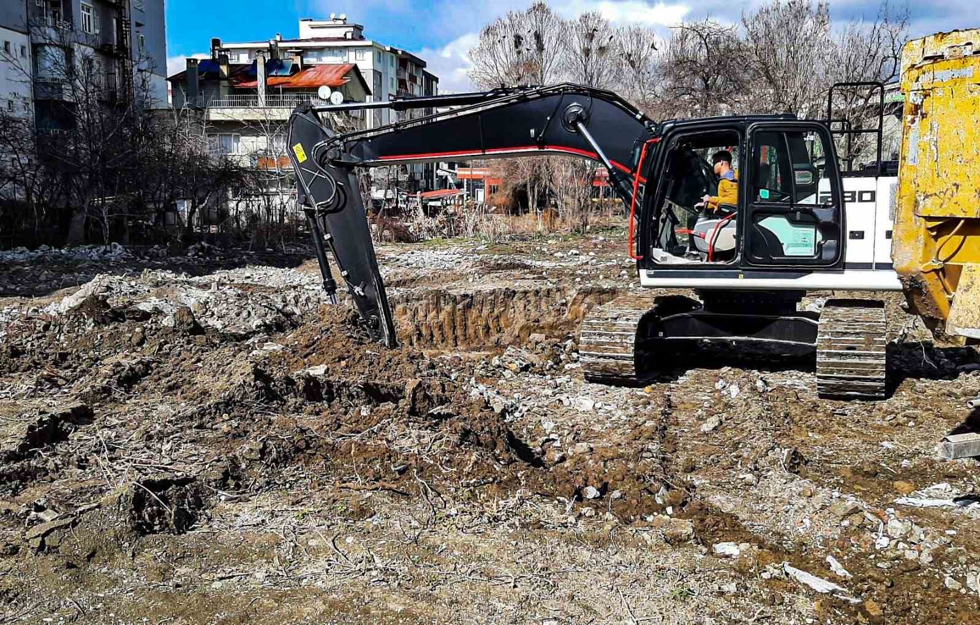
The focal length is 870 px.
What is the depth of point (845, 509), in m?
5.074
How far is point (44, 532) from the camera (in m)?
4.496
